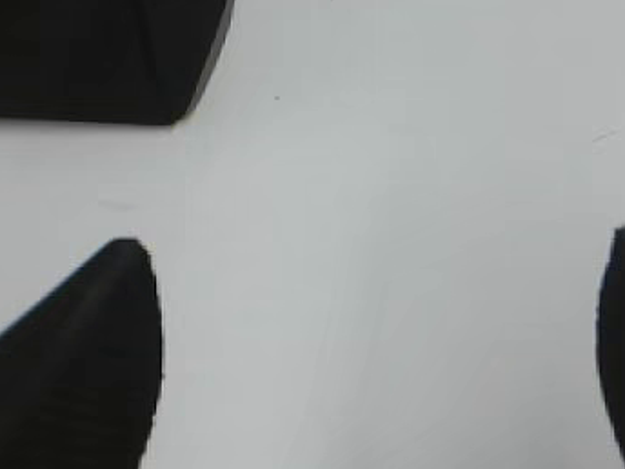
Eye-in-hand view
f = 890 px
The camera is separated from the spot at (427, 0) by 39.3 cm.
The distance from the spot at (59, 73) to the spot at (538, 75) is 19.6 cm.
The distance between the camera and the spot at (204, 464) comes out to 31.2 cm.
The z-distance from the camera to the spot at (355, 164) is 35.8 cm.
